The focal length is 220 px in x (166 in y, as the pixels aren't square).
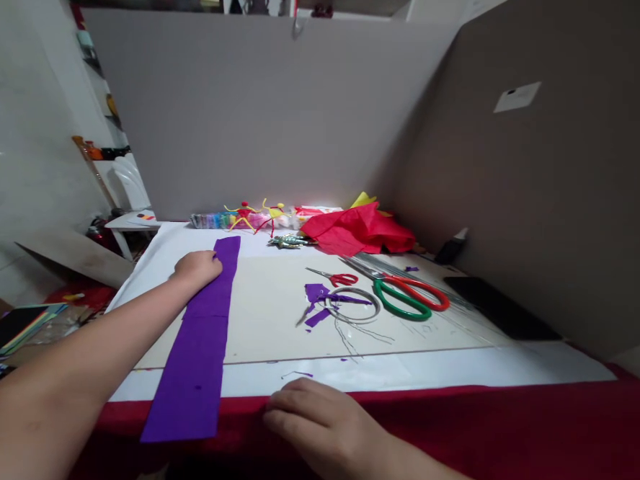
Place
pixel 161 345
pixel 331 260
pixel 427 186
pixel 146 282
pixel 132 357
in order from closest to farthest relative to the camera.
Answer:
pixel 132 357 < pixel 161 345 < pixel 146 282 < pixel 331 260 < pixel 427 186

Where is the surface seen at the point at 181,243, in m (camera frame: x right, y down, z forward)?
(-0.364, 0.011, 0.534)

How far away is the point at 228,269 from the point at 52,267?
4.743 ft

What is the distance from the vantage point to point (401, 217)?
0.77 metres

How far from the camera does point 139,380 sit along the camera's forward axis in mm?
221

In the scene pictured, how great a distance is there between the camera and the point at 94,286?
45.83 inches

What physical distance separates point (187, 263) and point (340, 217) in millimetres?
425

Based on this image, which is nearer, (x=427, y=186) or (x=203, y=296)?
(x=203, y=296)

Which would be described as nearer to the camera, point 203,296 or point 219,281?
point 203,296

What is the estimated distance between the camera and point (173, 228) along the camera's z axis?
61.7 centimetres

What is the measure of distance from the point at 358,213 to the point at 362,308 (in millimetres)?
352

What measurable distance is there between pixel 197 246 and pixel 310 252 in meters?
0.29

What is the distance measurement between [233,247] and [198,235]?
0.16m

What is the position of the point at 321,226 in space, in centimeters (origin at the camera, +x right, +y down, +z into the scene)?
(0.2, -4.8, 62.7)

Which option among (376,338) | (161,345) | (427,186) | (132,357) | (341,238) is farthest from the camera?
(427,186)

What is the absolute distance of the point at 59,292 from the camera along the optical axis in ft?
3.31

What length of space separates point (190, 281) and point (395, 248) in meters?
0.46

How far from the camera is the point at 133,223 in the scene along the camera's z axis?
126.4 cm

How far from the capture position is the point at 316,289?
0.41 m

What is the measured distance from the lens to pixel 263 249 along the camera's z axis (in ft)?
1.80

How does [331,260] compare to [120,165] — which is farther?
[120,165]

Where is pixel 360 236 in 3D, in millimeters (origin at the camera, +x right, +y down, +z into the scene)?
(104, -12, 629)

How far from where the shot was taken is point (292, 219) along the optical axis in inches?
27.83
